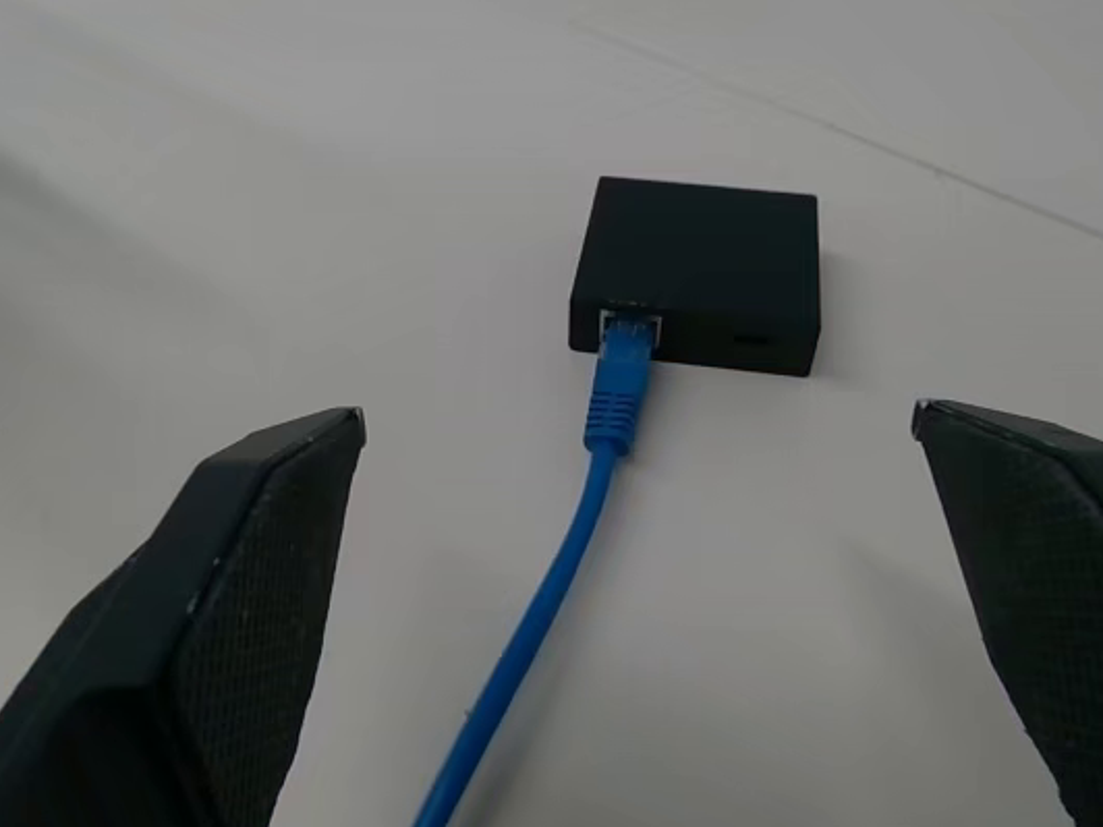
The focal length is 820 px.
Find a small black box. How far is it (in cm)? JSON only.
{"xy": [714, 260], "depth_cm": 18.4}
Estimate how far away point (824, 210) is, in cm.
22.0
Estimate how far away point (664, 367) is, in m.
0.19
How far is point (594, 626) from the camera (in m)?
0.14
